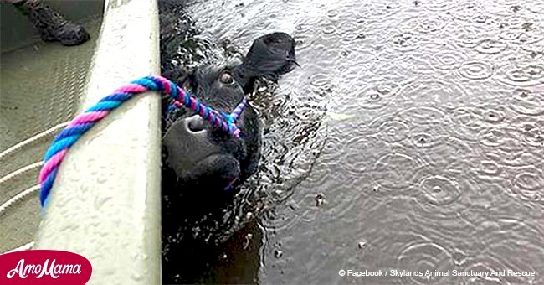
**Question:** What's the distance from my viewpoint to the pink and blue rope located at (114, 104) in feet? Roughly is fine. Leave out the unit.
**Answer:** 5

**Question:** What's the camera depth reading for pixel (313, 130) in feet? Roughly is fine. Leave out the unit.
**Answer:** 7

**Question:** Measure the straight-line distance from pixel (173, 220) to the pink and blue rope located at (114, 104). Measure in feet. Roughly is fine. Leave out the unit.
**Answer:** 1

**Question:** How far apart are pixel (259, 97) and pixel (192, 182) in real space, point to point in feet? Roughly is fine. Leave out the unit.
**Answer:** 2

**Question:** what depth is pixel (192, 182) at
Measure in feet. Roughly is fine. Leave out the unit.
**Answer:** 6

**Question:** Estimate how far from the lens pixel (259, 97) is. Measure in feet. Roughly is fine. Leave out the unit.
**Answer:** 7

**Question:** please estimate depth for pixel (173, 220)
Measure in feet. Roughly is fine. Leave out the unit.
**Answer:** 6

